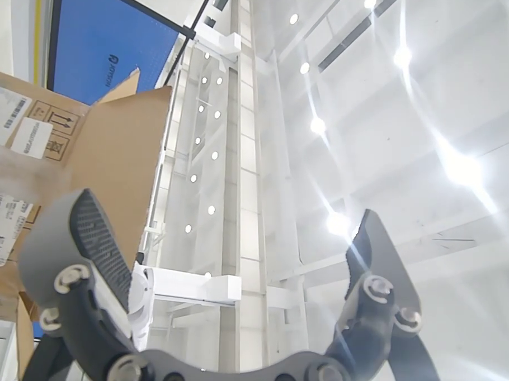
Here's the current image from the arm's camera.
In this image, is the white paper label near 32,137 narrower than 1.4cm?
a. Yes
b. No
b
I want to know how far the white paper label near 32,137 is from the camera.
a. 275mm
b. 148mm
a
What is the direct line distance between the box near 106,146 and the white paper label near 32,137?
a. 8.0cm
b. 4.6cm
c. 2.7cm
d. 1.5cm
a
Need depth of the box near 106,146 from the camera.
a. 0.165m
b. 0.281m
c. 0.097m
b
